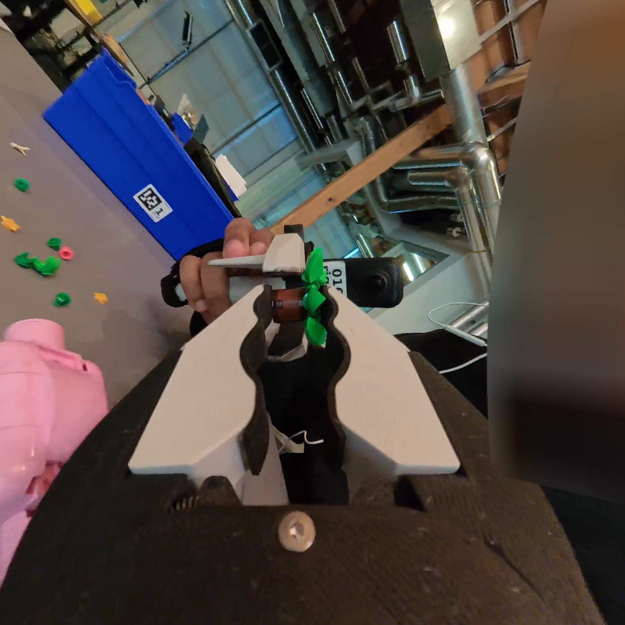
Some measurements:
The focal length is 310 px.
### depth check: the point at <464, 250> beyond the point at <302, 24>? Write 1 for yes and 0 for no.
0

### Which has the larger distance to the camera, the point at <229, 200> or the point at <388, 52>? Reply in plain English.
The point at <388, 52>, by depth.

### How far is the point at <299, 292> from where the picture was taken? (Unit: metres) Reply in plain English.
Maybe 0.14 metres.

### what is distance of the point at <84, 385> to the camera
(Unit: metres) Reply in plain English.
Approximately 0.09 metres.

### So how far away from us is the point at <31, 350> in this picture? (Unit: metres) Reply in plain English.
I'd say 0.09 metres.

